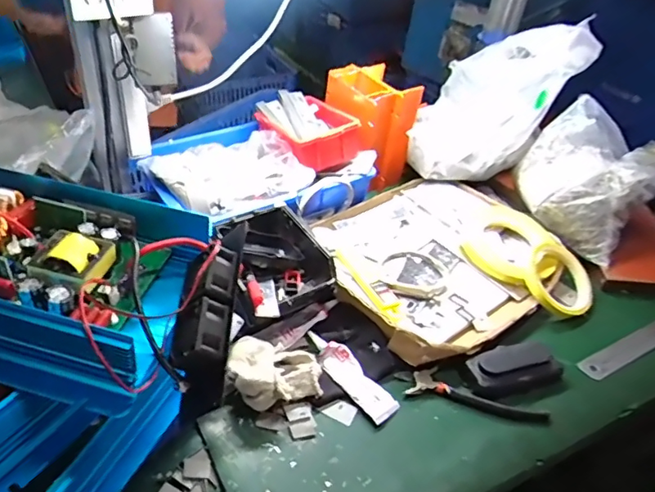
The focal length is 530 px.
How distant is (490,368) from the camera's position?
0.58 metres

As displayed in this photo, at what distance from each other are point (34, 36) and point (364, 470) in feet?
2.99

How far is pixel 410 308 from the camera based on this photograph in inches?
25.01

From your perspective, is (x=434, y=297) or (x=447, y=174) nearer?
(x=434, y=297)

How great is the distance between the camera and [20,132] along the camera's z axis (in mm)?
799

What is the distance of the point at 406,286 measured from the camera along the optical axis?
2.125ft

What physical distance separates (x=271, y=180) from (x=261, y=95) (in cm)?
79.6

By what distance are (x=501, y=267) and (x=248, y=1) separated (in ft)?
3.02

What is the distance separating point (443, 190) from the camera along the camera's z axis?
0.82 metres

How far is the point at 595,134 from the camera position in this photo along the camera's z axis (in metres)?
0.76

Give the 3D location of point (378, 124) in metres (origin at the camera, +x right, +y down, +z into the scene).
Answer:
(0.069, -0.174, 0.770)

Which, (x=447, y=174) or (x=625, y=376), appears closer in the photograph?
(x=625, y=376)

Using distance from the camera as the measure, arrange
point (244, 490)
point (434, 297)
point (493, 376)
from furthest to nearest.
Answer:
point (434, 297)
point (493, 376)
point (244, 490)

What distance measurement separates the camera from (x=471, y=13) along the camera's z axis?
168.0 cm

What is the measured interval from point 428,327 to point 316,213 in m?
0.24

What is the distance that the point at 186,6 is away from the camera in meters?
1.25

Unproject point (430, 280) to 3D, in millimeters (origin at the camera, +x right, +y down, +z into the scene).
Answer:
(125, 43, 678)

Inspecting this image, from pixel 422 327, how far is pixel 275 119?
14.32 inches

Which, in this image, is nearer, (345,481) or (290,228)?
(345,481)

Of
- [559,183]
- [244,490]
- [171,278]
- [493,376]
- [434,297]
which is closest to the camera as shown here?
[171,278]

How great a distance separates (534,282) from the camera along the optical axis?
2.195 ft

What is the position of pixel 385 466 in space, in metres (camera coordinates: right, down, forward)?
(0.053, 0.208, 0.507)

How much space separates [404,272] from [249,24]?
2.952ft
